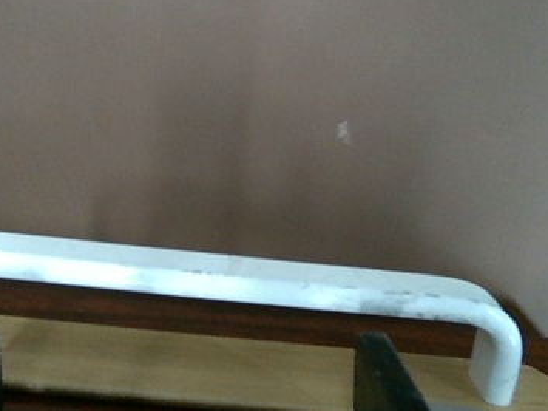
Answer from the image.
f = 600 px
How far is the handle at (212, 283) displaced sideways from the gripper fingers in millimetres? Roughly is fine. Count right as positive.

9

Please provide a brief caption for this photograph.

White bar against a brownish-grey surface

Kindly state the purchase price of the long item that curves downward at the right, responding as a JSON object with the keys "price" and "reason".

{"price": null, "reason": "The price cannot be determined from the photograph."}

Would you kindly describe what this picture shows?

A long white bar with a rounded bend at its right end extends across the view in front of a plain brownish-grey surface, with a dark brown strip, a tan surface and a dark object near the bottom edge.

